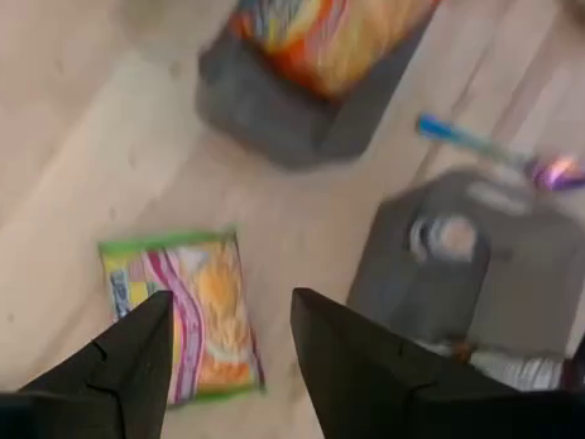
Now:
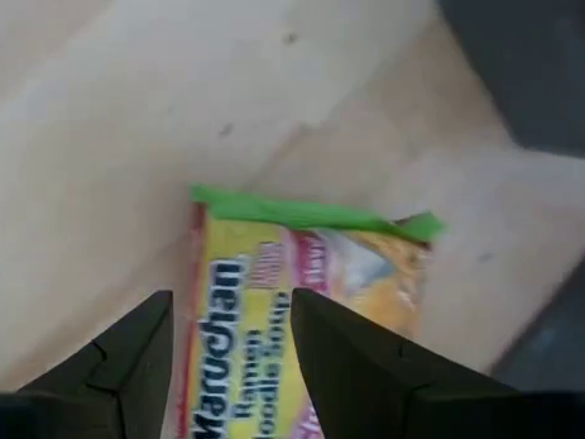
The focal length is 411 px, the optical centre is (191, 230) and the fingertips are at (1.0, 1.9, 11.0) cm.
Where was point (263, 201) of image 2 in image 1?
[132, 241]
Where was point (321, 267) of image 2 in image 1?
[170, 264]
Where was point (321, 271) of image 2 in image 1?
[170, 266]
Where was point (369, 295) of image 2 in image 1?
[203, 272]
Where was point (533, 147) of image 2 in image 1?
[295, 172]
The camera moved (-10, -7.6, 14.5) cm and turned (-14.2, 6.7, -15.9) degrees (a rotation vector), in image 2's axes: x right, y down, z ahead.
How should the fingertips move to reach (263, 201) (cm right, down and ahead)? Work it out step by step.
Same point in image 1: (132, 241)
Lens distortion: small
Without the rotation = (132, 241) rotated by (14.2, -6.7, 15.9) degrees = (94, 113)
Disparity in x = 94 − 263 = -169 px
Pixels from centre = 94 − 191 = -97 px
Depth = (focal length × move right − pixels from centre × move ahead) / disparity = (411 × (-10) − (-97) × 14.5) / (-169) = (-4110 − (-1406.5)) / (-169) = -2703.5 / (-169) = 16.0 cm
Right of the camera = (x − centre x) × depth / focal length = (263 − 191) × 16.0 / 411 = 2.8 cm
Down from the camera = (y − centre y) × depth / focal length = (201 − 230) × 16.0 / 411 = -1.1 cm
From the fingertips = (right, down, depth) − fingertips = (2.8, -1.1, 16.0) − (1.0, 1.9, 11.0) = (1.8, -3.0, 5.0) cm
Would the fingertips close on that exact spot? no
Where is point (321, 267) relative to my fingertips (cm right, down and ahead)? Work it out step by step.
Same point in image 1: (170, 264)
Lens distortion: small
Without the rotation = (170, 264) rotated by (14.2, -6.7, 15.9) degrees = (127, 148)
Disparity in x = 127 − 321 = -194 px
Pixels from centre = 127 − 191 = -64 px
Depth = (focal length × move right − pixels from centre × move ahead) / disparity = (411 × (-10) − (-64) × 14.5) / (-194) = (-4110 − (-928)) / (-194) = -3182 / (-194) = 16.4 cm
Right of the camera = (x − centre x) × depth / focal length = (321 − 191) × 16.4 / 411 = 5.2 cm
Down from the camera = (y − centre y) × depth / focal length = (267 − 230) × 16.4 / 411 = 1.5 cm
From the fingertips = (right, down, depth) − fingertips = (5.2, 1.5, 16.4) − (1.0, 1.9, 11.0) = (4.2, -0.4, 5.4) cm
Would the fingertips close on that exact spot? no
